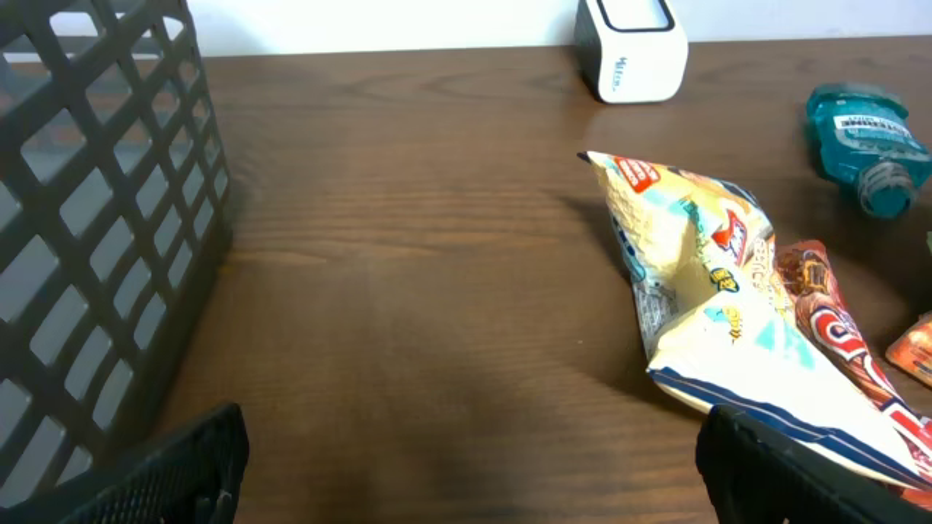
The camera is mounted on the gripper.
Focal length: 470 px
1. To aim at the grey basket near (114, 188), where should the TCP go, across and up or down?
134 mm to the left and 19 mm up should do it.
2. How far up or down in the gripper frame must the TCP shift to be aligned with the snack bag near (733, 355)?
For the arm to point straight at the snack bag near (733, 355), its up/down shift in the end effector's frame is 41 mm down.
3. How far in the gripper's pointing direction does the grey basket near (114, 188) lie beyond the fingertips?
That'd be 101 mm.
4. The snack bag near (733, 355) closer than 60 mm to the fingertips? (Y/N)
N.
